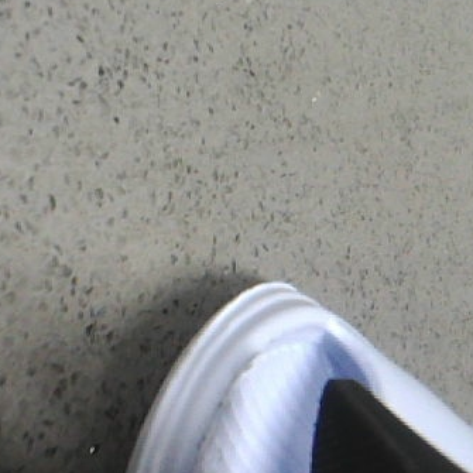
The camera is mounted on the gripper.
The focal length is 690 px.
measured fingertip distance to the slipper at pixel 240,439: 1.6 in.
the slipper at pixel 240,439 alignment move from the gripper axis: Right: 0.8 in; down: 0.9 in.
